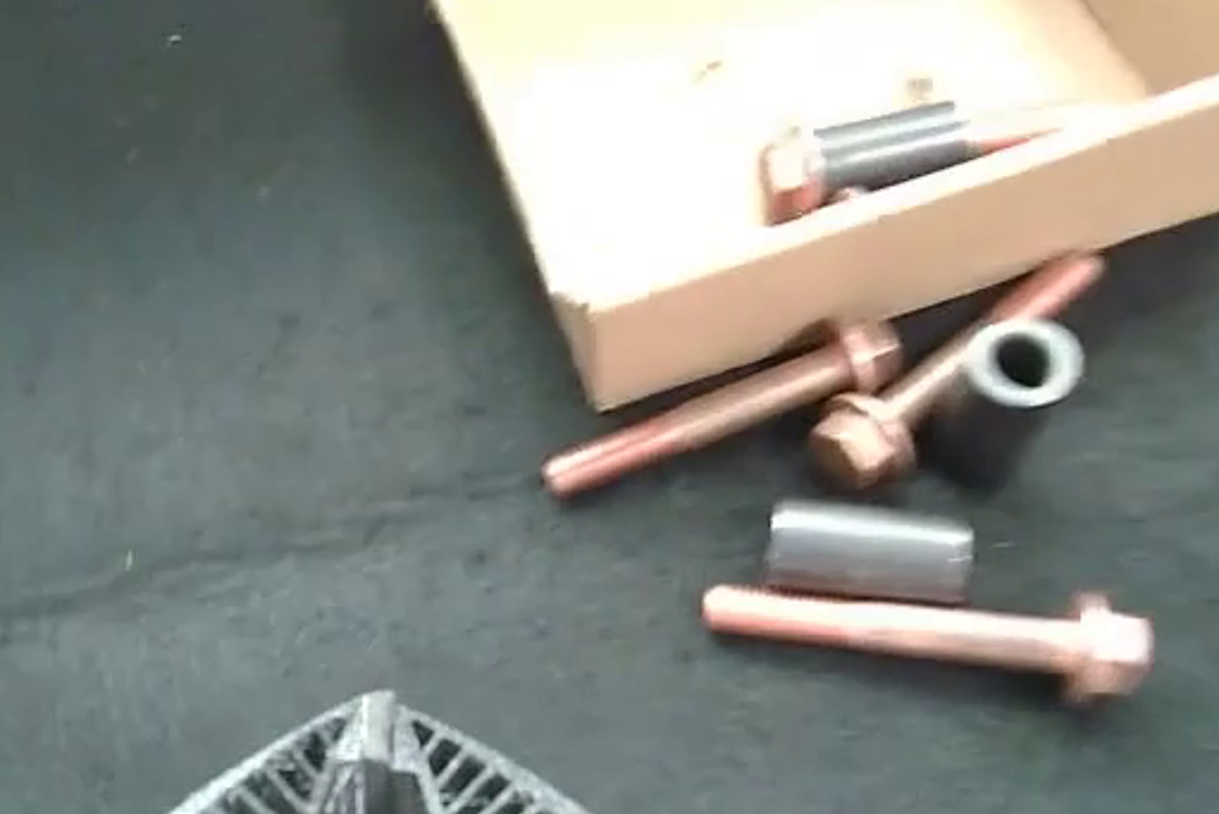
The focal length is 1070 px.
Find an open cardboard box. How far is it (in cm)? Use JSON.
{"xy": [733, 275], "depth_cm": 20.3}
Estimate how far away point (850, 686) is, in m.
0.200
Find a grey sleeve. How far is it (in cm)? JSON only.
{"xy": [1024, 366], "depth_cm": 19.8}
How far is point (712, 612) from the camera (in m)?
0.205
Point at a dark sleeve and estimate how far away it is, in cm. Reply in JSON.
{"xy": [869, 550], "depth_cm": 19.6}
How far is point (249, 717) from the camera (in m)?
0.221
